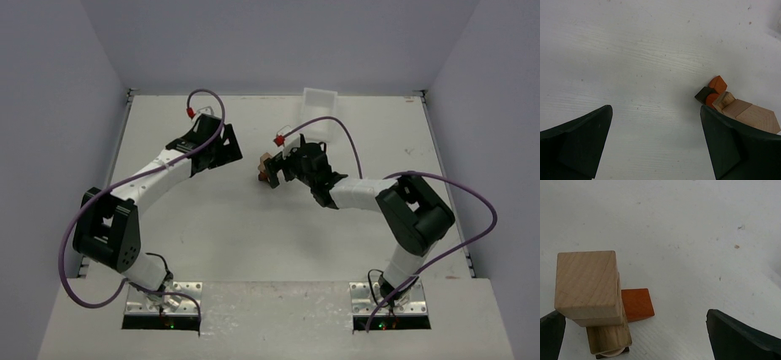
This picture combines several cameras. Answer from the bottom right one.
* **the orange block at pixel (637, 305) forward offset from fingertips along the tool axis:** 5 cm.
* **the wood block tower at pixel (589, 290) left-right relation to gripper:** Left.
